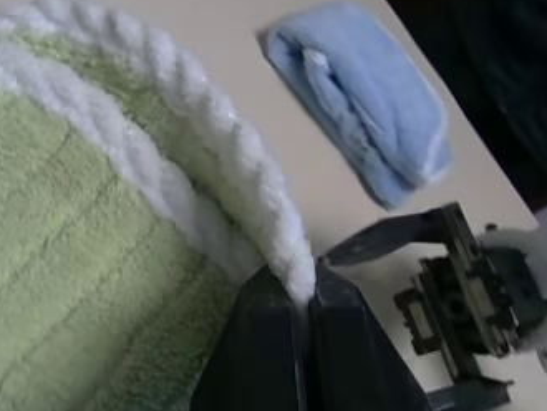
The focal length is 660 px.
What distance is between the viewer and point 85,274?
120mm

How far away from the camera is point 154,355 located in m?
0.123

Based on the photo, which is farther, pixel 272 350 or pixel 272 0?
pixel 272 0

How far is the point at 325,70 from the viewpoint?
0.477m

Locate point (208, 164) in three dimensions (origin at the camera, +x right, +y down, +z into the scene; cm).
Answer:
(-1.3, -0.8, 12.6)

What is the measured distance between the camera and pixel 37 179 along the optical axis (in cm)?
11.9

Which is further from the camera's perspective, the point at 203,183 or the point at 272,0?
the point at 272,0

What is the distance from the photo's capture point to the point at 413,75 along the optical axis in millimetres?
528

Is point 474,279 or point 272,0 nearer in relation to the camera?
point 474,279

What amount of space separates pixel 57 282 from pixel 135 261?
1.5 cm

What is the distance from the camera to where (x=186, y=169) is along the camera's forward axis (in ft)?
0.422

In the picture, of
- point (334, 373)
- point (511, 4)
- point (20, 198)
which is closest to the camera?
point (334, 373)

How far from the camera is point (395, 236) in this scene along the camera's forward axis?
0.321m

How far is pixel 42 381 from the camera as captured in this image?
0.378 ft

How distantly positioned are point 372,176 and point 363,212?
0.034 metres

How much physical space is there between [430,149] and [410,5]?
116.1 centimetres

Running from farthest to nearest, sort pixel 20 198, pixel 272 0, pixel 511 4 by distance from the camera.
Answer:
1. pixel 511 4
2. pixel 272 0
3. pixel 20 198

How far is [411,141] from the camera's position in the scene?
484 mm

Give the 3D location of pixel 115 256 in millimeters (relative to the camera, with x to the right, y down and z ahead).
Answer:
(-30, 10, 122)

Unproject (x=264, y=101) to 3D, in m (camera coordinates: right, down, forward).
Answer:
(-0.007, -0.071, 0.448)

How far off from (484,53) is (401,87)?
0.675 m

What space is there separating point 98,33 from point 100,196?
31 millimetres

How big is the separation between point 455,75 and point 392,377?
113.3 cm
